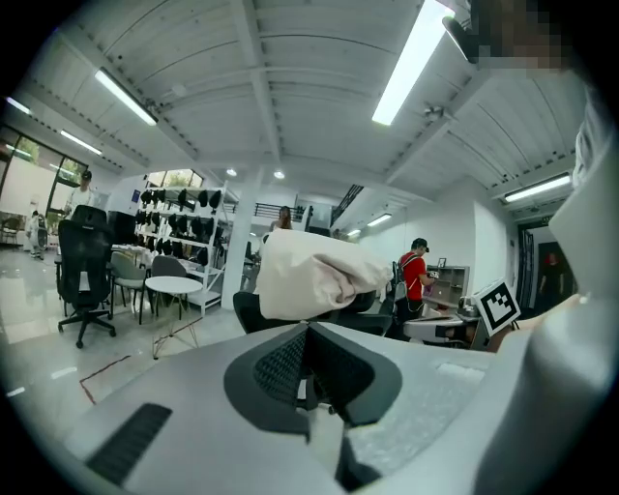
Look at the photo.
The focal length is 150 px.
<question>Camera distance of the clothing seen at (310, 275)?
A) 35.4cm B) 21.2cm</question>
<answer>B</answer>
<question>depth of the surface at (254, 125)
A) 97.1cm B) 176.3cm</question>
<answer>B</answer>
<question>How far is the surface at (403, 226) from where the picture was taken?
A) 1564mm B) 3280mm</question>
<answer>B</answer>
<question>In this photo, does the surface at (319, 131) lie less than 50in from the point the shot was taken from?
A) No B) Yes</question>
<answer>A</answer>
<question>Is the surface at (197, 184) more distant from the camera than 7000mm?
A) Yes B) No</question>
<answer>B</answer>
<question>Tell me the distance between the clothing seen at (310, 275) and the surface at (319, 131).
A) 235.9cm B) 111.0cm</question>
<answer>A</answer>
